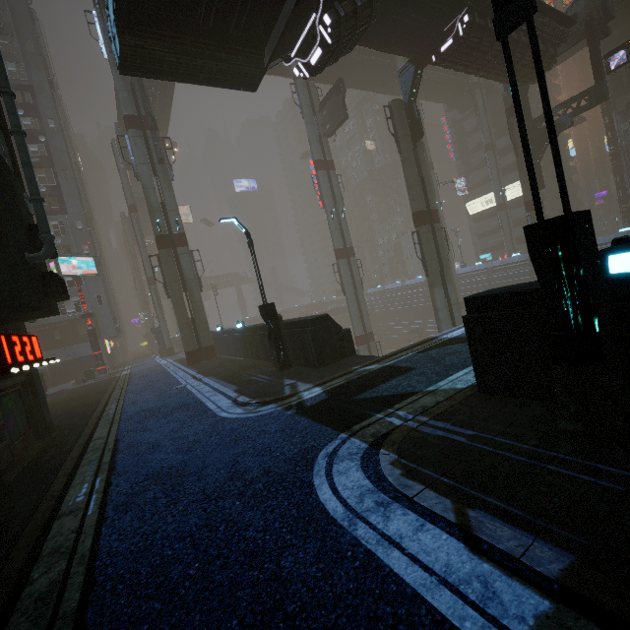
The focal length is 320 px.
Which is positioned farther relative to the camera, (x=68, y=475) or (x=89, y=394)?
(x=89, y=394)

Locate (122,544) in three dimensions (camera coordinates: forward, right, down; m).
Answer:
(4.36, -2.67, 3.18)

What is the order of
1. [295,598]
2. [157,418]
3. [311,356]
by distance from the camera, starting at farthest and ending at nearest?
[311,356]
[157,418]
[295,598]

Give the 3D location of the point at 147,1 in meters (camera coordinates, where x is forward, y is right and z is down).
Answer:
(10.93, -5.82, -10.88)

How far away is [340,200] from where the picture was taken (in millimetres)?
32188

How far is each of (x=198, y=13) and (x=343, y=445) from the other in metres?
15.7

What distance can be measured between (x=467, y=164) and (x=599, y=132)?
39.5 m

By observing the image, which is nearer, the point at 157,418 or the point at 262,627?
the point at 262,627

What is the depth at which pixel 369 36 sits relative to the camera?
1873cm

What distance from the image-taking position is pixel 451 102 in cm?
5231

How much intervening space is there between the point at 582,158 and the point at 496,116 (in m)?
32.8

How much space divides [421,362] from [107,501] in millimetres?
8372

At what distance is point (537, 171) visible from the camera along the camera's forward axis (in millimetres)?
30062

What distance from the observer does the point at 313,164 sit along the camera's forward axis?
32656mm

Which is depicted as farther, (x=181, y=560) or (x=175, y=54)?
(x=175, y=54)

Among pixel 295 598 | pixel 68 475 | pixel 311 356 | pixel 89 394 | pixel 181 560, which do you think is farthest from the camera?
pixel 89 394

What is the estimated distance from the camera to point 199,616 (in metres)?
3.00

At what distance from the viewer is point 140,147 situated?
23.4 m

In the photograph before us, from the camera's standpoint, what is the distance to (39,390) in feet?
36.8

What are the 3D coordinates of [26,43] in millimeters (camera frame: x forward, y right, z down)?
(36094, -33105, -31074)

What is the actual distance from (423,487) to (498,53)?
28.4 m

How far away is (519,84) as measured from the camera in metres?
25.9

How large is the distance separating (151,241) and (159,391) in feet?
231
